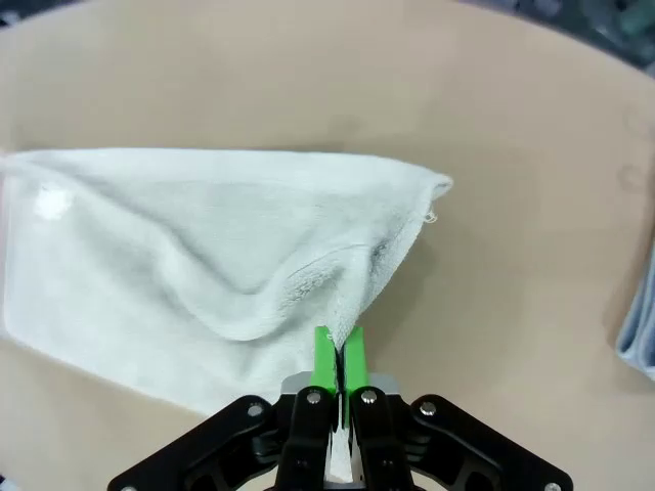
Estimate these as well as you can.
estimated 3D distance, the spot at (442, 243) to the spot at (417, 340) = 6.2 cm
lens-to-spot at (241, 409) distance = 9.8 cm
sensor-to-spot at (40, 357) distance = 26.0 cm
measured depth of the spot at (91, 298) = 23.6 cm
